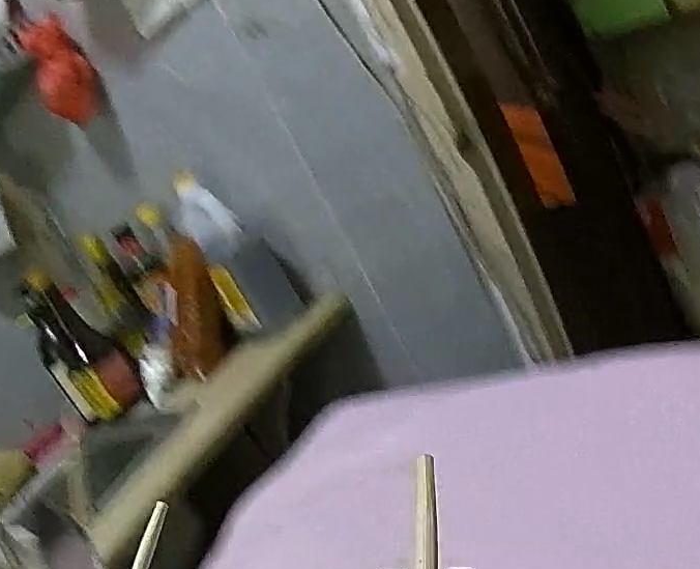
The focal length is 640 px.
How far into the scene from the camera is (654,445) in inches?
12.39

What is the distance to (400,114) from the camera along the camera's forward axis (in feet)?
2.42

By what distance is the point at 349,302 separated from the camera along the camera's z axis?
90.1cm

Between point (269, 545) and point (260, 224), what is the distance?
0.58m

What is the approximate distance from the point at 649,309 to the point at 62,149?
1.38 m

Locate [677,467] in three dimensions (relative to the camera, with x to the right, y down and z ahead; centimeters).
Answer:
(17.1, 9.0, 29.1)

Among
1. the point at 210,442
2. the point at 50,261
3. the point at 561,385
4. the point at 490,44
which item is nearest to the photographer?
the point at 561,385

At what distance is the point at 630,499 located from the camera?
0.29 m

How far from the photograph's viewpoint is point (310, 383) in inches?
39.24

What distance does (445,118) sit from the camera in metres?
0.72

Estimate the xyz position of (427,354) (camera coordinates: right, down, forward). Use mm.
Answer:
(107, 98, 880)

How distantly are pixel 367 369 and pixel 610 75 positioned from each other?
130.1 cm

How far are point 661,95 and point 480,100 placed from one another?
46.42 inches

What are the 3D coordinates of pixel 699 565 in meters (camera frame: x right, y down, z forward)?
(0.155, 0.118, 0.230)

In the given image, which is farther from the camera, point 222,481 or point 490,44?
point 490,44

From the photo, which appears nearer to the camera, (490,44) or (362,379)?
(362,379)

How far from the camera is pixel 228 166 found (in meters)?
0.89

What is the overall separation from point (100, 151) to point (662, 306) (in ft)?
4.45

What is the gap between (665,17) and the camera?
1478 mm

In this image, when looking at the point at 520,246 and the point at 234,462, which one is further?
the point at 234,462

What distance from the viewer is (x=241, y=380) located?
77.1 centimetres

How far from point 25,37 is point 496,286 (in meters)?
0.81

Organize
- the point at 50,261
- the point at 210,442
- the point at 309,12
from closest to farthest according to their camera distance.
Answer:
the point at 210,442 < the point at 309,12 < the point at 50,261
